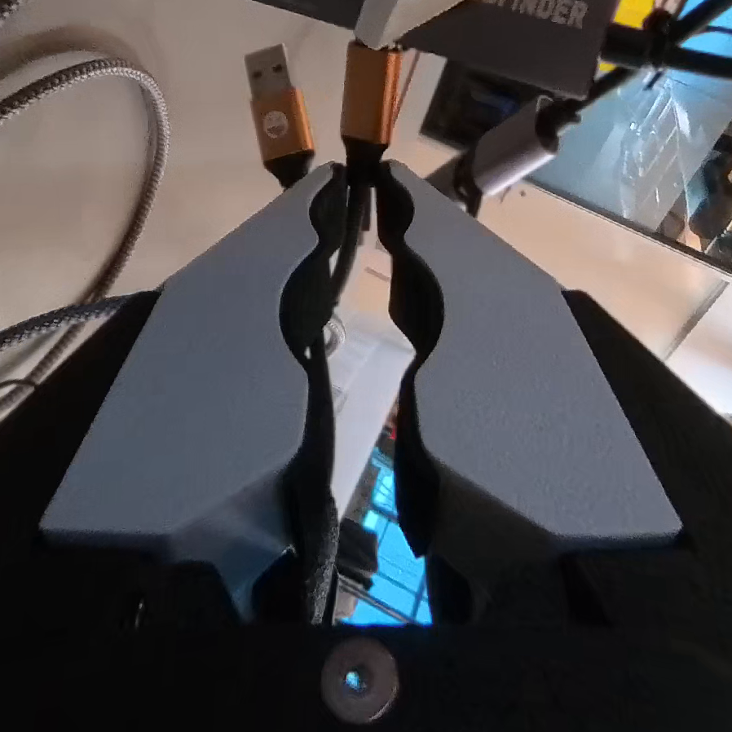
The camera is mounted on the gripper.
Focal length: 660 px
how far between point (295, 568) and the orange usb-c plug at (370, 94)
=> I get 112 millimetres.
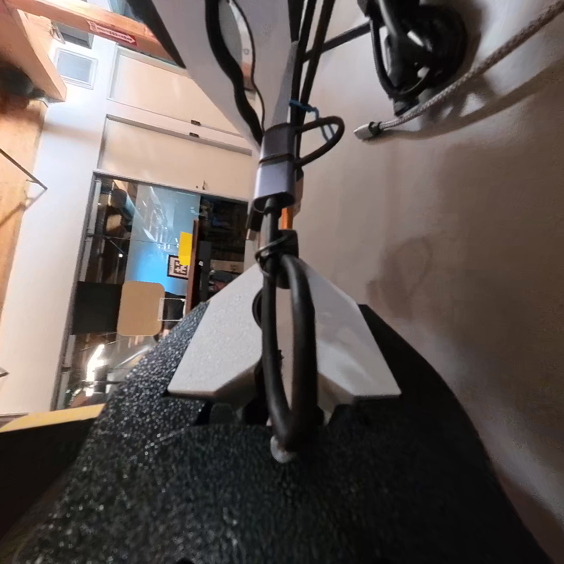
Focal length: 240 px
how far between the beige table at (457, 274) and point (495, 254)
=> I get 15 millimetres.
